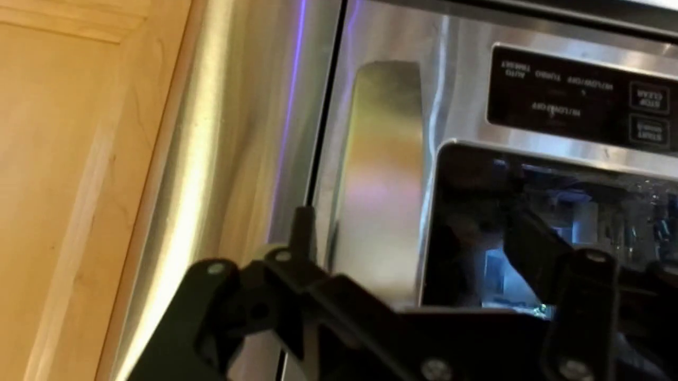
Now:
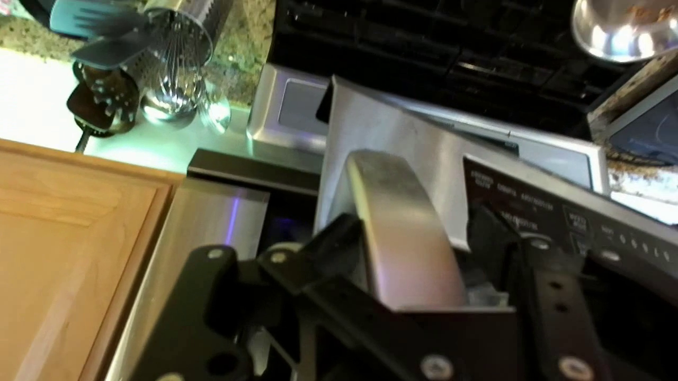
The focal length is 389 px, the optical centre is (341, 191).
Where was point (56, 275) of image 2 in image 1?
[94, 103]
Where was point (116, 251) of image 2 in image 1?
[155, 73]
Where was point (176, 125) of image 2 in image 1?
out of view
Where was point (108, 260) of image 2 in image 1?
[148, 84]
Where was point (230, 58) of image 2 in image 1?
out of view
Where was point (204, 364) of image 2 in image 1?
on the gripper
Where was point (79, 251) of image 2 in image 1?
[113, 74]
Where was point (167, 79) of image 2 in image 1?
out of view
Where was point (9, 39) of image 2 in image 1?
out of view
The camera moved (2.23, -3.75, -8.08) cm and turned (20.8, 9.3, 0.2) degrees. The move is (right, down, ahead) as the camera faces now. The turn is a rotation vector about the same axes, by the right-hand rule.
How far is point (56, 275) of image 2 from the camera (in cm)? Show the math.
Same point in image 1: (94, 103)
Lens distortion: small
With the camera's turn undone = (94, 103) rotated by (-20.8, -9.3, -0.2) degrees = (-1, 245)
Parallax in x = -1 - 56 = -57 px
Pixels from centre = -1 - 341 = -342 px
Depth = (focal length * move right - pixels from centre * move ahead) / parallax = (389 * 2.23 - (-342) * (-8.08)) / (-57) = (867.47 - 2763.36) / (-57) = -1895.89 / (-57) = 33.3 cm
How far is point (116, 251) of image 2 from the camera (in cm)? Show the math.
Same point in image 1: (155, 73)
Lens distortion: small
With the camera's turn undone = (155, 73) rotated by (-20.8, -9.3, -0.2) degrees = (80, 215)
Parallax in x = 80 - 116 = -36 px
Pixels from centre = 80 - 341 = -261 px
Depth = (focal length * move right - pixels from centre * move ahead) / parallax = (389 * 2.23 - (-261) * (-8.08)) / (-36) = (867.47 - 2108.88) / (-36) = -1241.41 / (-36) = 34.5 cm
